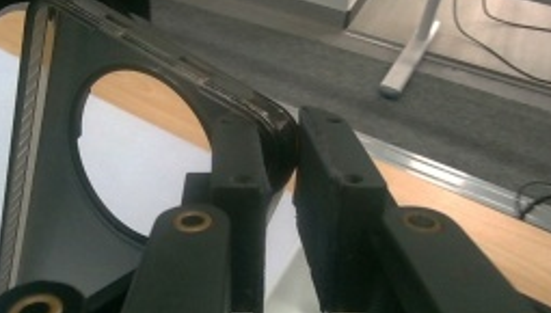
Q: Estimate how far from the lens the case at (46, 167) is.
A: approx. 13.6 centimetres
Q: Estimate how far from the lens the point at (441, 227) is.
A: approx. 7.1 centimetres
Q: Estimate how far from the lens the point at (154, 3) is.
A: approx. 180.1 centimetres
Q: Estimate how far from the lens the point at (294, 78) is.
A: approx. 154.6 centimetres
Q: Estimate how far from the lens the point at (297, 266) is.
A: approx. 37.5 centimetres
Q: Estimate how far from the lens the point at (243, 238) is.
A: approx. 7.9 centimetres
